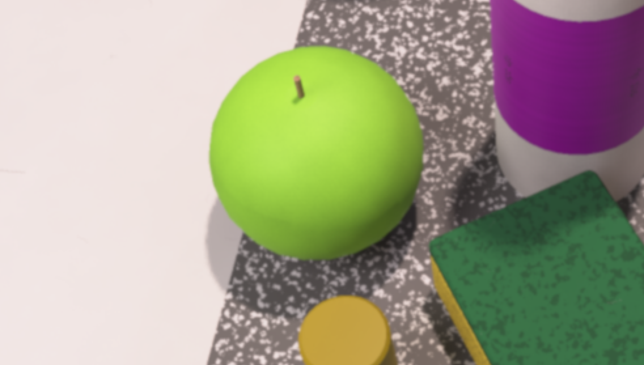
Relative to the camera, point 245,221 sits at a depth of 44 cm.
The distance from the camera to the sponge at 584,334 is 41 cm.
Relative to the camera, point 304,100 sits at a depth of 42 cm.
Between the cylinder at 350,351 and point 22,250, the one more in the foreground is the cylinder at 350,351.
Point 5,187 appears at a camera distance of 51 cm.
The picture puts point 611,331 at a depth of 41 cm.
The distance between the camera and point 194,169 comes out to 51 cm.
